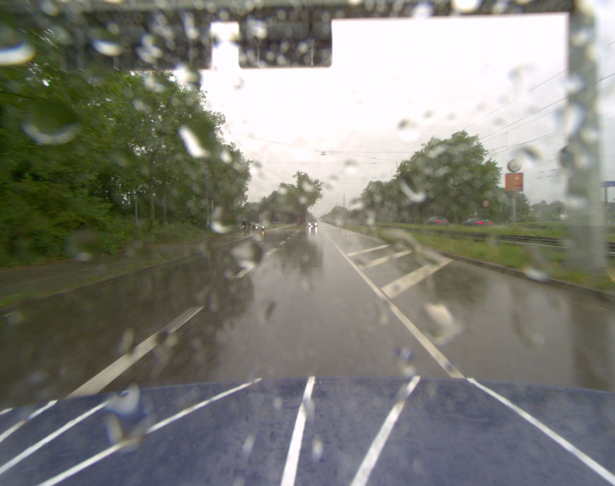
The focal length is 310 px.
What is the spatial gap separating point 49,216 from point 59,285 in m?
6.86

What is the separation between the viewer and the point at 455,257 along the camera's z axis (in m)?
10.8

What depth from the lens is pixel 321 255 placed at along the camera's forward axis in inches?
567

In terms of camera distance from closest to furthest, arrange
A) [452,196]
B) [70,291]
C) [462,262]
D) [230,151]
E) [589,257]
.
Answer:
[589,257], [70,291], [462,262], [230,151], [452,196]

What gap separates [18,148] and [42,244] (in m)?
3.44

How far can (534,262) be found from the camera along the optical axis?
28.5 ft

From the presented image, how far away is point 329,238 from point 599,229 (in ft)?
67.3

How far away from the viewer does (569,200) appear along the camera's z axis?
668 cm

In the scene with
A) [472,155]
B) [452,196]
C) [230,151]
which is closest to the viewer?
[230,151]

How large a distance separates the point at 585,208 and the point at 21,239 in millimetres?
16412

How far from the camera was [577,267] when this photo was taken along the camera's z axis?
6592 mm

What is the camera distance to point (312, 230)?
7246cm

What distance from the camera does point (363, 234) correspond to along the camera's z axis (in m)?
29.8

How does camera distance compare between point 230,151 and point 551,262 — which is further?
point 230,151

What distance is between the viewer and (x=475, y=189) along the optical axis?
60.5 meters

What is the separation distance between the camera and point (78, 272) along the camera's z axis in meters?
10.5

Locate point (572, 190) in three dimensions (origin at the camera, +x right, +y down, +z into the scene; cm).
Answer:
(577, -116, 657)

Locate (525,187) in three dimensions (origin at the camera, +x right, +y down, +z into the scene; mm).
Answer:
(15394, -3964, 21332)

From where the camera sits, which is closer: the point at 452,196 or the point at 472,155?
the point at 472,155

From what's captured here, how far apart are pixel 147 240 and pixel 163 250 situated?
2.00m

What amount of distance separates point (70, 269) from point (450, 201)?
69309 millimetres

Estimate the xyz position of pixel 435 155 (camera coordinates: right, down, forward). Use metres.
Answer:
(25.00, -17.06, 58.71)

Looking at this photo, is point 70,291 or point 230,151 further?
point 230,151
